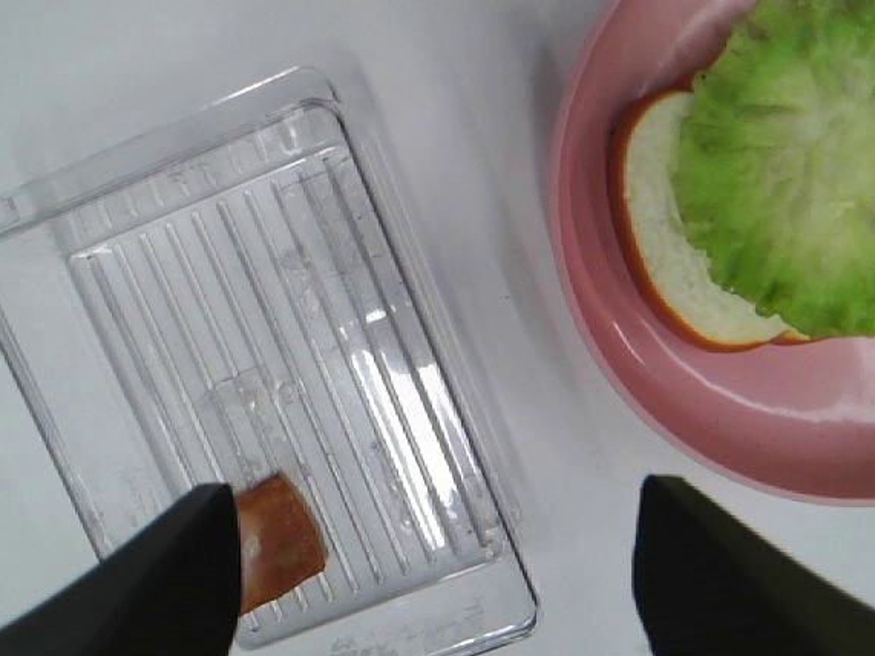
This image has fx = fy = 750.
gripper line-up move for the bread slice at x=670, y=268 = 0.083 meters right, then 0.001 meters up
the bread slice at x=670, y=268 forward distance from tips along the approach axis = 0.148 meters
